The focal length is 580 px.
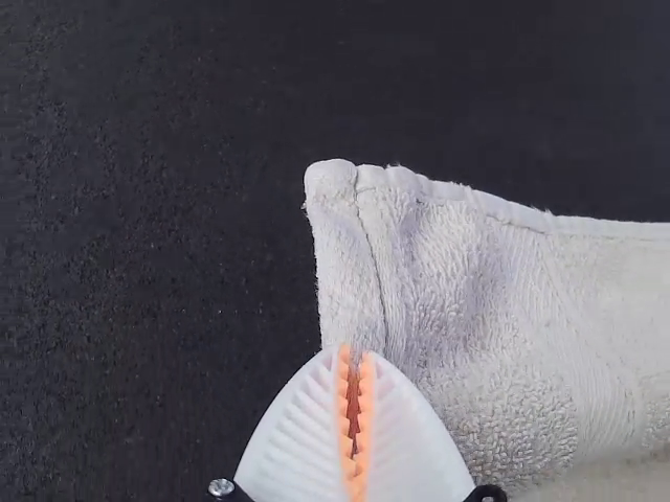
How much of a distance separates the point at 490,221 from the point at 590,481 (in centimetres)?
8.6

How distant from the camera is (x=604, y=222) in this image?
0.206 metres

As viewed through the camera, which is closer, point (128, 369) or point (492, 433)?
point (492, 433)

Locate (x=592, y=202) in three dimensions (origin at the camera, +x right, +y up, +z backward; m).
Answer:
(0.108, 0.028, -0.250)

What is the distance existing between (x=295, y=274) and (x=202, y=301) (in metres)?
0.037

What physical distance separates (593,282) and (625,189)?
0.111 m

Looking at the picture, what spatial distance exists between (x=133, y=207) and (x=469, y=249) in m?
0.132

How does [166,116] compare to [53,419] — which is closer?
[53,419]

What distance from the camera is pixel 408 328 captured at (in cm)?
14.8

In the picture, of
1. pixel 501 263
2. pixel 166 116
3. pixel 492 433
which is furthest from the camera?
pixel 166 116

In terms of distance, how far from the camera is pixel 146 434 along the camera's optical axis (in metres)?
0.189

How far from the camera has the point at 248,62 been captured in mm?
240

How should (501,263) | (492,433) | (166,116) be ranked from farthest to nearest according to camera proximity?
(166,116) → (501,263) → (492,433)

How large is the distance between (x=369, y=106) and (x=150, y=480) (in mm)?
178

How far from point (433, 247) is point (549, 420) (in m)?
0.059

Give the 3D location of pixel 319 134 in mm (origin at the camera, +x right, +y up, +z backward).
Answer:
(-17, 53, -235)

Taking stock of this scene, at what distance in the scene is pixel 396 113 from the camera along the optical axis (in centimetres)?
24.4

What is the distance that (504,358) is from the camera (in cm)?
15.5

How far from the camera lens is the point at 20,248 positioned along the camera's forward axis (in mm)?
199

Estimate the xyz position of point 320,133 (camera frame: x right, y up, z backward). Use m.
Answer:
(-0.017, 0.053, -0.235)

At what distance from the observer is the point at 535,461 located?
0.478 feet

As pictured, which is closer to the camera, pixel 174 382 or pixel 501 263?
pixel 501 263

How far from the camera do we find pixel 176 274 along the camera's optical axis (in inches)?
8.21
